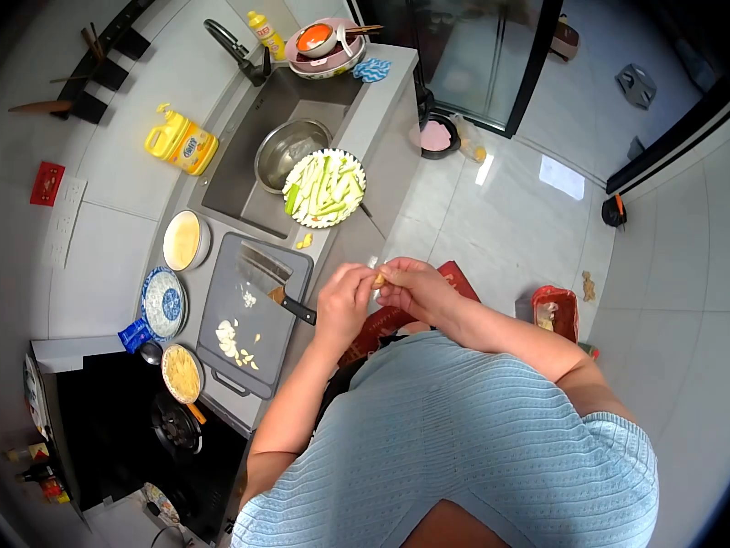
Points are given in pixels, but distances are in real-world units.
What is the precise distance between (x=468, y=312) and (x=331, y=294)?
0.18m

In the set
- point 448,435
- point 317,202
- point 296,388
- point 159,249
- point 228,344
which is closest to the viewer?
point 448,435

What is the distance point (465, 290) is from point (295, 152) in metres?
0.99

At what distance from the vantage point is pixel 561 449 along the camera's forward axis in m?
0.15

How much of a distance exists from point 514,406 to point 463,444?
60 millimetres

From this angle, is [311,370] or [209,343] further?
[209,343]

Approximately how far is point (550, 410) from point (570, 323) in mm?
1023

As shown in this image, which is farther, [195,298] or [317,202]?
[195,298]

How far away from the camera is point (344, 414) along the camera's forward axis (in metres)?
0.28

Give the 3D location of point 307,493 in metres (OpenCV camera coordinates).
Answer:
(-0.052, 0.209, 0.203)

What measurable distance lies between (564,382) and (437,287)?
0.702 ft

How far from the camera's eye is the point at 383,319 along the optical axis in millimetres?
1387

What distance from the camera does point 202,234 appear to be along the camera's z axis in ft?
2.12

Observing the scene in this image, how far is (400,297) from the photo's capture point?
1.365 ft

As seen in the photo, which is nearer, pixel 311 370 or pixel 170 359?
pixel 311 370

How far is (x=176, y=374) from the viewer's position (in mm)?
635

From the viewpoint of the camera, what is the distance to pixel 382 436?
23.7 cm

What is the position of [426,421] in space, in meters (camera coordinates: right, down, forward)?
(0.061, 0.141, 0.239)

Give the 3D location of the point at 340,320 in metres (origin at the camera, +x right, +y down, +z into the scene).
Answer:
(-0.030, 0.059, 0.348)

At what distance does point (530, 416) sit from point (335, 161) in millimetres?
616

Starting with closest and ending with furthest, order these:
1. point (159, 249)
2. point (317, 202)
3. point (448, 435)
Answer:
1. point (448, 435)
2. point (317, 202)
3. point (159, 249)

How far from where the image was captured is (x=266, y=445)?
32.7 centimetres

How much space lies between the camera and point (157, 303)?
73.5 cm
